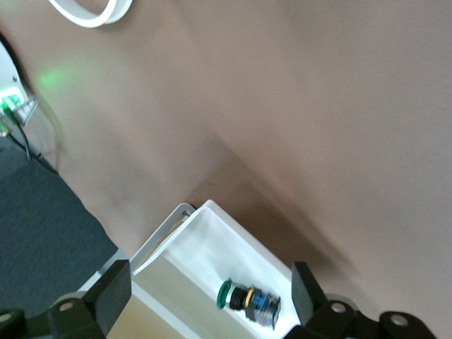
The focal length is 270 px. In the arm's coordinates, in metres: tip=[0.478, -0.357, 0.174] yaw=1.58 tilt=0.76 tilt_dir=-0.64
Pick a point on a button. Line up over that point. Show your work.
Button: at (250, 304)
Going straight down, the gripper lands at: (302, 136)
Error right in the image: about -0.014 m
Error up in the image: about -0.232 m
Image right, in the arm's axes = (cos(yaw), sin(yaw)) = (cos(1.58), sin(1.58)) = (-0.009, 1.000)
Image up, in the arm's axes = (-sin(yaw), cos(yaw)) = (-1.000, -0.009)
Move = error right * image right + error up * image up = -0.014 * (-0.009, 1.000) + (-0.232) * (-1.000, -0.009) = (0.232, -0.012) m
Goal = tip + move = (0.478, -0.357) + (0.232, -0.012) = (0.710, -0.369) m
Length of the move = sqrt(0.232^2 + (-0.012)^2) = 0.232 m
Lined up to begin with (within 0.02 m)? 0.232 >= 0.02, so no
